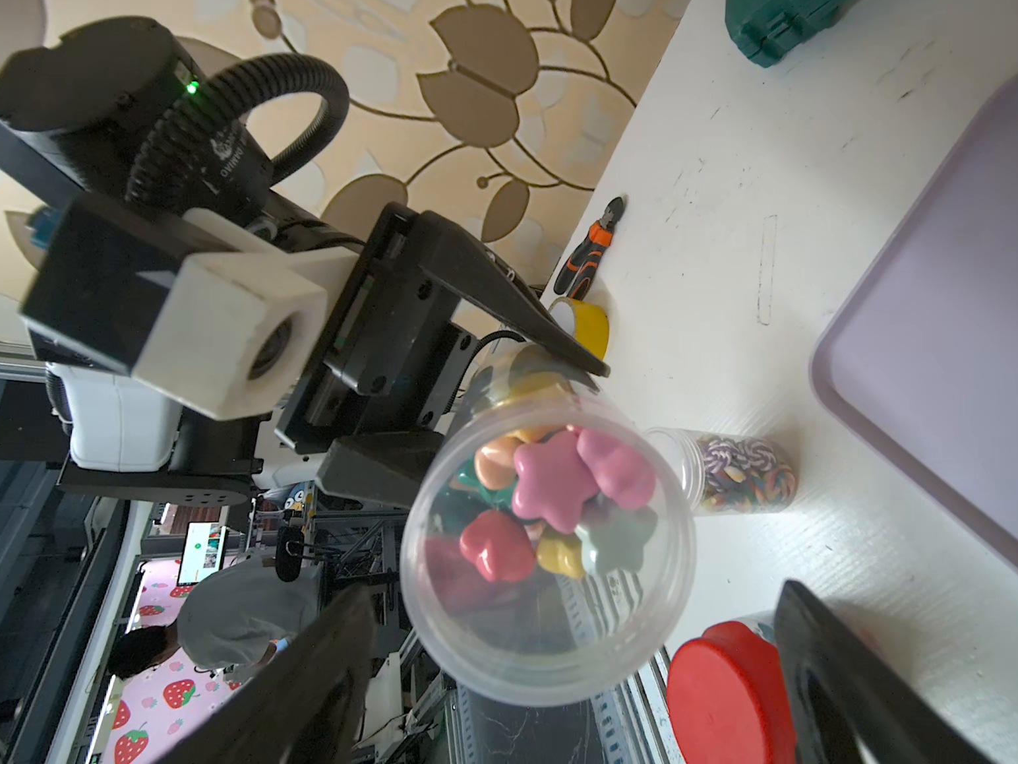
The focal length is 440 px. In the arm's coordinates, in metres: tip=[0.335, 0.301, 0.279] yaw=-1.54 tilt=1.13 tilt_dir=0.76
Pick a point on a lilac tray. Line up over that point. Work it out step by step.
Lilac tray: pixel (997, 361)
Where the gripper would land: (602, 606)
Error right in the picture ≈ 0.031 m
Error up in the picture ≈ 0.089 m
Picture right, in the arm's axes = (cos(yaw), sin(yaw)) = (cos(-1.54), sin(-1.54)) = (0.031, -1.000)
Picture up, in the arm's axes = (-sin(yaw), cos(yaw)) = (1.000, 0.031)
Move = error right · picture right + error up · picture up = 0.031 · (0.031, -1.000) + 0.089 · (1.000, 0.031) = (0.090, -0.028) m
Target = tip + move = (0.335, 0.301) + (0.090, -0.028) = (0.425, 0.273) m
Length of the move = √(0.090² + (-0.028)²) = 0.094 m
Lined up to begin with (within 0.02 m)? 0.094 ≥ 0.02, so no
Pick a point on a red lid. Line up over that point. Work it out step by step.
Red lid: pixel (725, 685)
Where the gripper would land: (602, 606)
Error right in the picture ≈ -0.072 m, after correcting for the viewing angle (in raw pixels, the point is right of the landing spot)
Error up in the picture ≈ -0.061 m
Picture right, in the arm's axes = (cos(yaw), sin(yaw)) = (cos(-1.54), sin(-1.54)) = (0.031, -1.000)
Picture up, in the arm's axes = (-sin(yaw), cos(yaw)) = (1.000, 0.031)
Move = error right · picture right + error up · picture up = -0.072 · (0.031, -1.000) + (-0.061) · (1.000, 0.031) = (-0.063, 0.070) m
Target = tip + move = (0.335, 0.301) + (-0.063, 0.070) = (0.272, 0.371) m
Length of the move = √((-0.063)² + 0.070²) = 0.094 m
Lined up to begin with (within 0.02 m)? 0.094 ≥ 0.02, so no
